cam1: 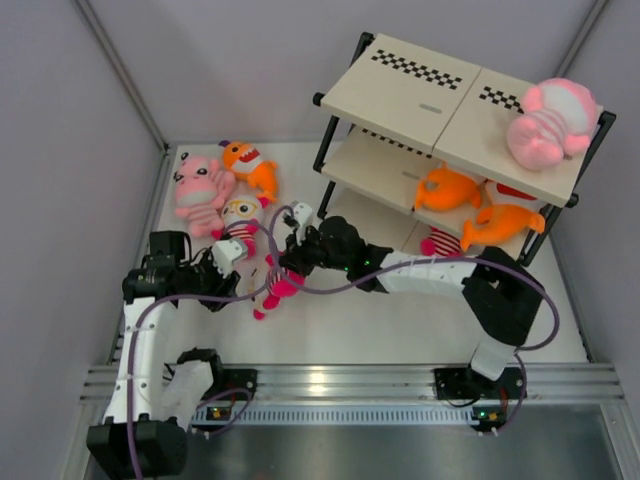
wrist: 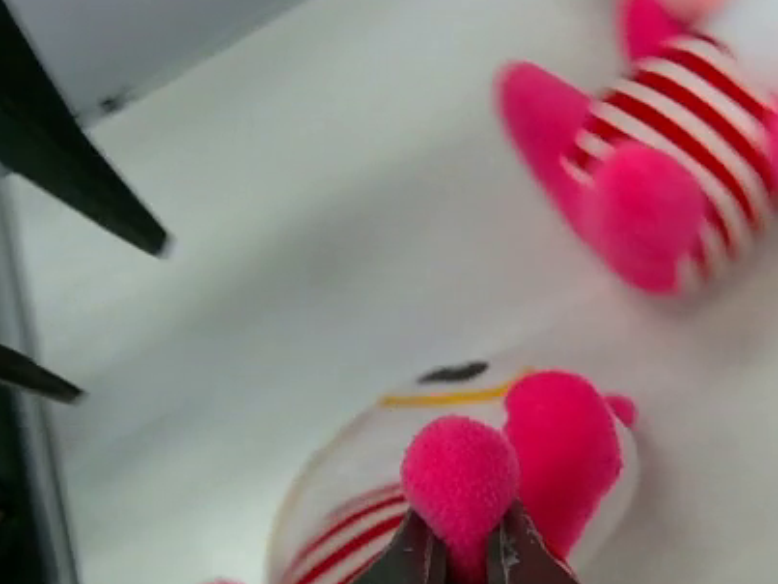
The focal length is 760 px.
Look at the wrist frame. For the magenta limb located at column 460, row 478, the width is 1.9 centimeters.
